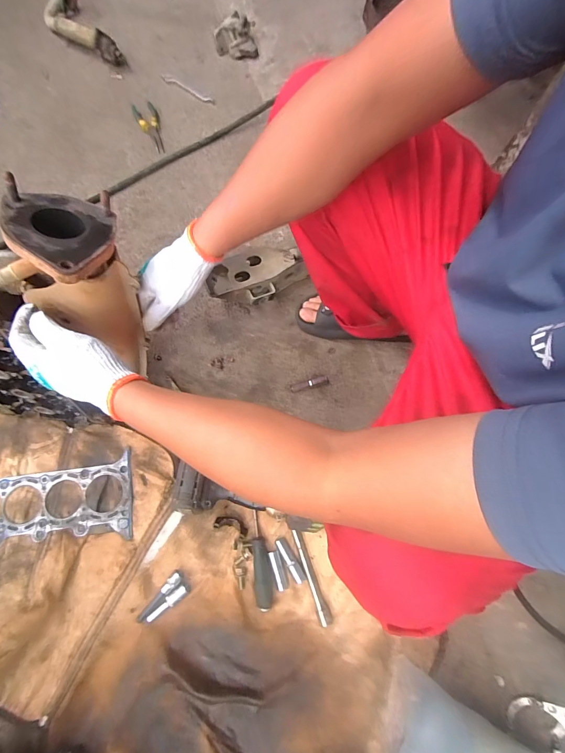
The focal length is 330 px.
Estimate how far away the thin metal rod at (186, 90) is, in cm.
101.6
